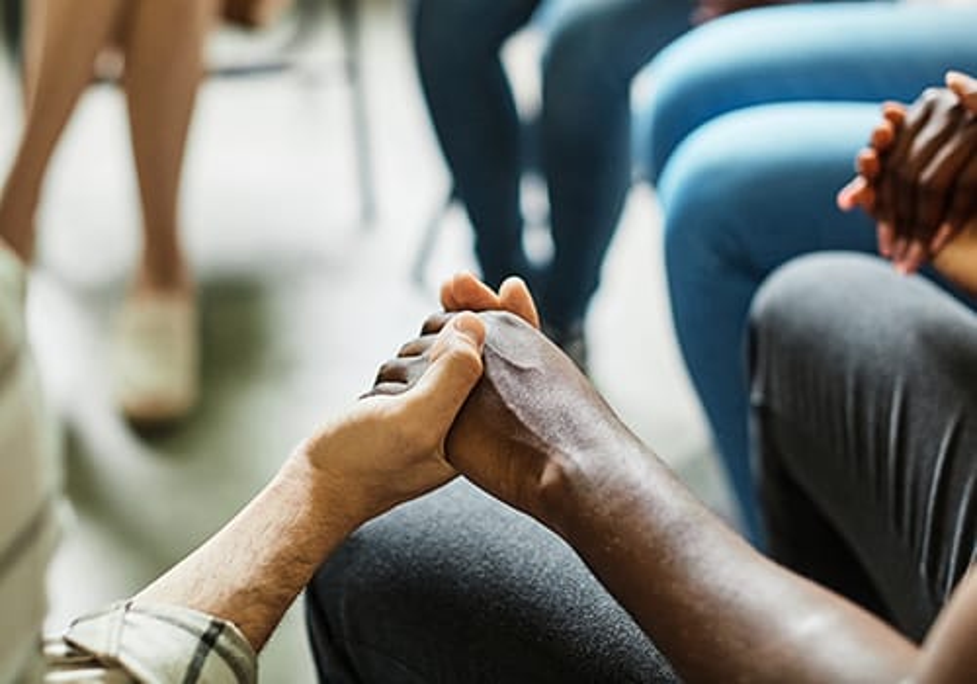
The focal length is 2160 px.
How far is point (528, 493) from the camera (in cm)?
134.1
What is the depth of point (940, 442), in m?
1.489
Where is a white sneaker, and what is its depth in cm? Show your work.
Pixel: (157, 356)
Opposite edges: (153, 423), (159, 294)
Span in pixels = √((159 - 153)² + (423 - 294)²) = 129 px
Real span ≈ 15.0 cm
Distance from the camera = focal length · real span / span in pixels = 2160 · 15.0 / 129 = 251.2 cm
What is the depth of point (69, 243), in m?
2.910
